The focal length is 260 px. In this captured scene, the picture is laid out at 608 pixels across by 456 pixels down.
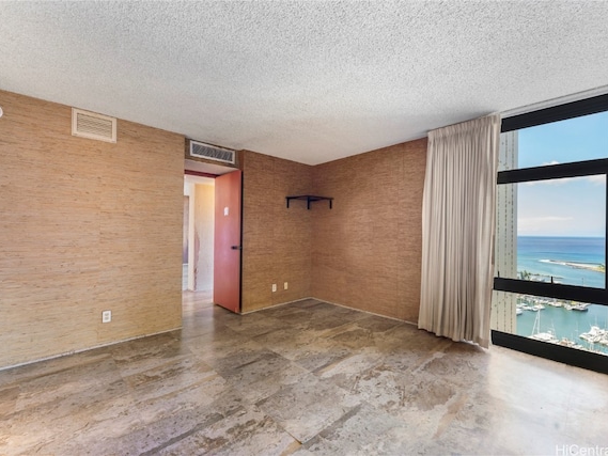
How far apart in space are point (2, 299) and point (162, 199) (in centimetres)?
175

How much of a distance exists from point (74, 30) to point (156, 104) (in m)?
1.00

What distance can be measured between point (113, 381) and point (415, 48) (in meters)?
3.65

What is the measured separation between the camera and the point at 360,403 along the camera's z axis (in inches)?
80.9

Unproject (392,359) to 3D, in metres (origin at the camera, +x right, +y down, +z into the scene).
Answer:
(0.93, 1.38, 2.76)

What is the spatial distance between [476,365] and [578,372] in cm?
90

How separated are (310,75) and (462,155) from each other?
85.2 inches

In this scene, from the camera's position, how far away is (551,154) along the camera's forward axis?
2846mm

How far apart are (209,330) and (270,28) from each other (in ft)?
11.2

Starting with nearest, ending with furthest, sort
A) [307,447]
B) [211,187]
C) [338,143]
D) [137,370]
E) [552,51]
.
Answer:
[307,447]
[552,51]
[137,370]
[338,143]
[211,187]

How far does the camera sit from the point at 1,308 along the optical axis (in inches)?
96.3

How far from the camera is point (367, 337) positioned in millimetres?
3313

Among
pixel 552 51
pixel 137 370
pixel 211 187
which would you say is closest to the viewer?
pixel 552 51

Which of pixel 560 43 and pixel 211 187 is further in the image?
pixel 211 187

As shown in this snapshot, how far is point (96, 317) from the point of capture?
2947mm

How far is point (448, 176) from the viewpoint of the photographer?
3.33 meters

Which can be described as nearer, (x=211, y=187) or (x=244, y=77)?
(x=244, y=77)

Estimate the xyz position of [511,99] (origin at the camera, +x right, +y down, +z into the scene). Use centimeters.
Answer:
(208, -128, 265)

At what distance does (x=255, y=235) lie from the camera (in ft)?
14.5

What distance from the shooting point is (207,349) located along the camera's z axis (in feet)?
9.69

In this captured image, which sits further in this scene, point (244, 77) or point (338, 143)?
point (338, 143)

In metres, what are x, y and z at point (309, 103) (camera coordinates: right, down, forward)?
(0.05, -1.30, 2.73)

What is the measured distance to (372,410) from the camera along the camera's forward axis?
1.97 meters
